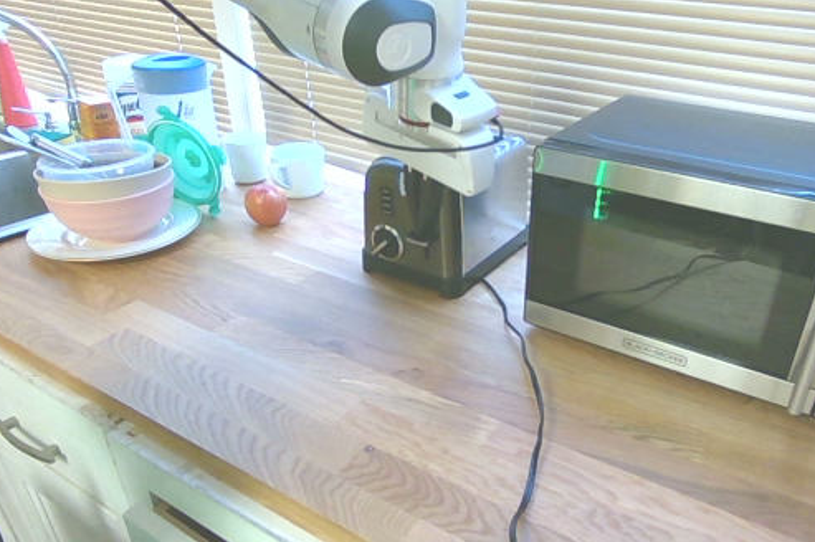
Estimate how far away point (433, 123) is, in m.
0.724
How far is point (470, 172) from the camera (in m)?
0.734
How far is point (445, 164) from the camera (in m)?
0.763
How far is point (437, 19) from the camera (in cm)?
65.6
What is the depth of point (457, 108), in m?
0.707
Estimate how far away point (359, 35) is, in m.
0.608
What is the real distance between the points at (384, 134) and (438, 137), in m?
0.097
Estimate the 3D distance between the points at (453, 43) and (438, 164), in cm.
13.7
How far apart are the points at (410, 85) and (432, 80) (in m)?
0.024
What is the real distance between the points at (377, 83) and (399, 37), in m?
0.049
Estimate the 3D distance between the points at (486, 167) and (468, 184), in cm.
2.8
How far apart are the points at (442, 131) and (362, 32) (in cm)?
15.3
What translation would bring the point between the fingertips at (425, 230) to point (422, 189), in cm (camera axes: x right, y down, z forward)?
-0.1, -4.7, -5.1
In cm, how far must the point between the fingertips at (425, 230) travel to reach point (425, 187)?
7.5
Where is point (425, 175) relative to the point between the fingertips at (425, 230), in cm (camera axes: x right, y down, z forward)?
0.4, -6.1, -6.7
